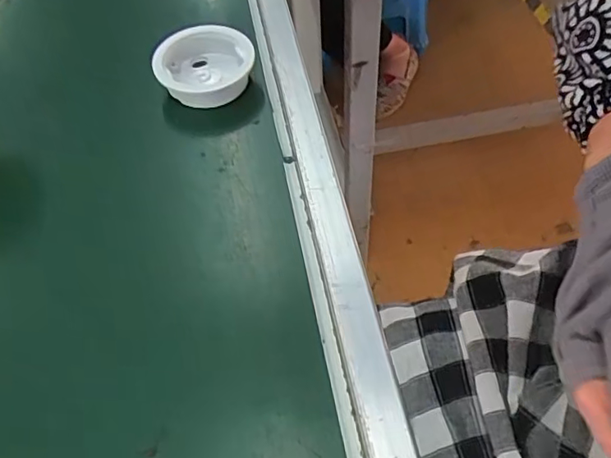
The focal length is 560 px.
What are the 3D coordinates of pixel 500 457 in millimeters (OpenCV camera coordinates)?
(125, 146, 361)

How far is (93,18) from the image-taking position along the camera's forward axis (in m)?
0.65

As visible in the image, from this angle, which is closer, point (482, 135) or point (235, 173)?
point (235, 173)

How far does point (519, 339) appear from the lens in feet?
1.33

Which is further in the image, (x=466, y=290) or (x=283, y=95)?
(x=466, y=290)

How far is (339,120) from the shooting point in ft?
4.59

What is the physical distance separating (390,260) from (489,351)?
2.744 feet

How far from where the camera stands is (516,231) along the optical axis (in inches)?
51.21

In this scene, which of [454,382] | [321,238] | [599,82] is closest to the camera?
[599,82]

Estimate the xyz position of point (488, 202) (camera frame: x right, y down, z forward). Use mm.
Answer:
(422, -62, 1304)

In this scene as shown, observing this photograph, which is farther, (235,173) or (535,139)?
(535,139)

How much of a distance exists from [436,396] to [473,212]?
928mm

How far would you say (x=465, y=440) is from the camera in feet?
1.32

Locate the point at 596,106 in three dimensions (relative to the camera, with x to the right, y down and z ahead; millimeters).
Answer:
(140, -59, 271)

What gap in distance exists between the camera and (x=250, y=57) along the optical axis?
1.324 feet

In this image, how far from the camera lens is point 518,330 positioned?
1.334 ft

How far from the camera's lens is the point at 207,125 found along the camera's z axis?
417mm

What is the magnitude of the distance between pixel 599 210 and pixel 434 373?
0.23 m

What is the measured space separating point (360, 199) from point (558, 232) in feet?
1.85

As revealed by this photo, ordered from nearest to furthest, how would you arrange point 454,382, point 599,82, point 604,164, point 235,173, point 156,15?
point 604,164, point 599,82, point 235,173, point 454,382, point 156,15

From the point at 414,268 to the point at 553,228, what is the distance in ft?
1.15

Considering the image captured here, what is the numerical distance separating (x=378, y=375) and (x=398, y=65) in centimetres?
144.0

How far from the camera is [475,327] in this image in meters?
0.42
